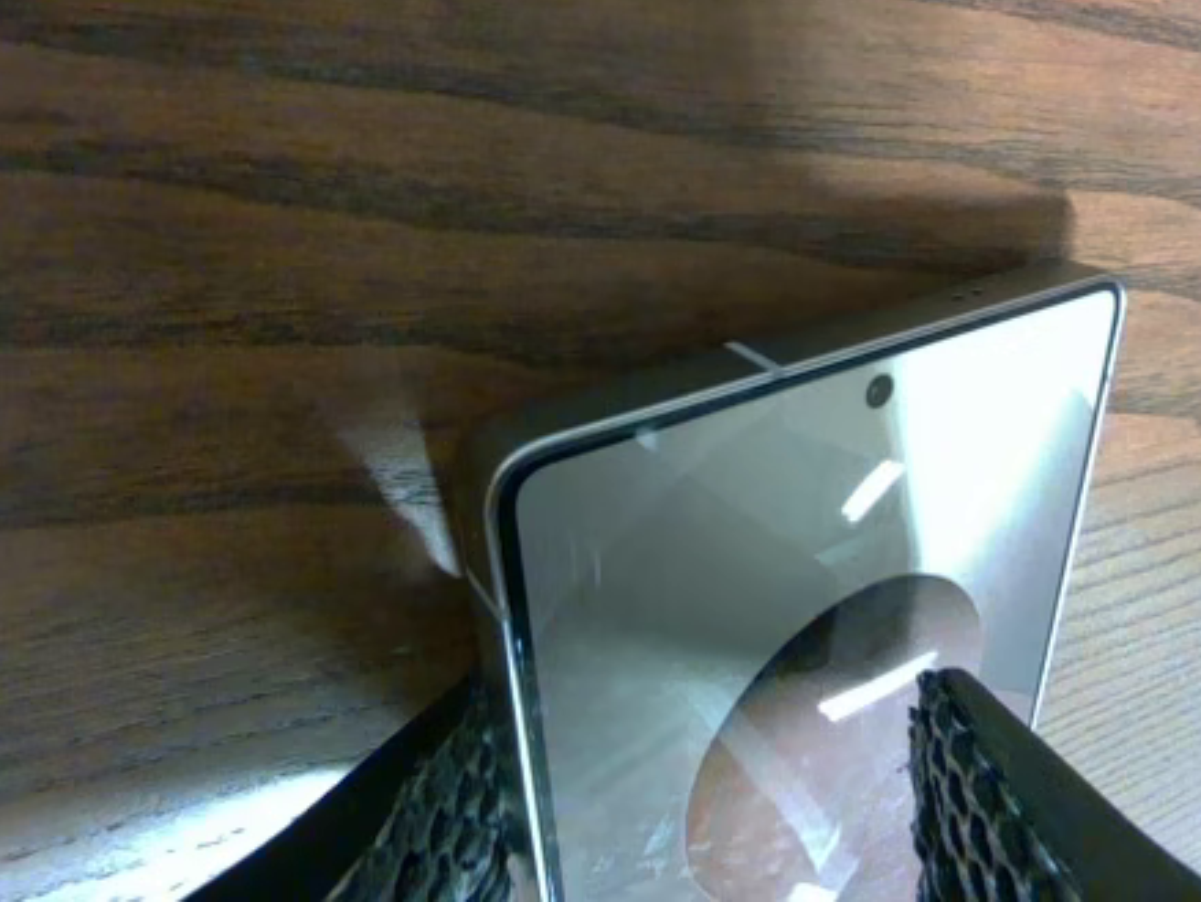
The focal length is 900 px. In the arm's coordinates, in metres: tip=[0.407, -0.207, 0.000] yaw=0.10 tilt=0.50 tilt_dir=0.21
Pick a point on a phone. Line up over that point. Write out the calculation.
Phone: at (771, 522)
Spot straight below the gripper: (687, 725)
Offset right in the picture ~ 0.005 m
Offset up in the picture ~ 0.028 m
Picture right, in the arm's axes = (cos(yaw), sin(yaw)) = (cos(0.10), sin(0.10)) = (0.995, 0.100)
Picture up, in the arm's axes = (-sin(yaw), cos(yaw)) = (-0.100, 0.995)
Move = offset right * picture right + offset up * picture up = 0.005 * (0.995, 0.100) + 0.028 * (-0.100, 0.995) = (0.002, 0.028) m
Target = tip + move = (0.407, -0.207) + (0.002, 0.028) = (0.409, -0.179) m
Length of the move = sqrt(0.002**2 + 0.028**2) = 0.028 m
Lined up before moving (within 0.02 m)? 0.028 >= 0.02, so no
